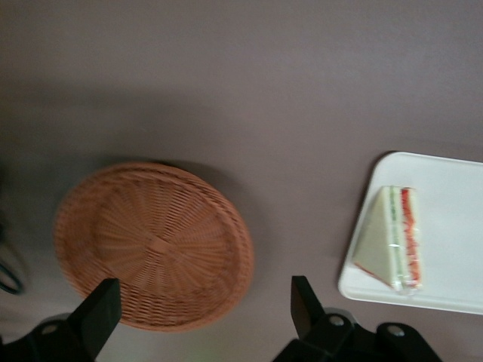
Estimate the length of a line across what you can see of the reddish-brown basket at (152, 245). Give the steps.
Actual span ≈ 28.8 cm
Opposite edges: (71, 192), (239, 300)
Span in the image = √((239 - 71)² + (300 - 192)²) = 200 px
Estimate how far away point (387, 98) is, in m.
0.39
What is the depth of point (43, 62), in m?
0.38
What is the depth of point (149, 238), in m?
0.46
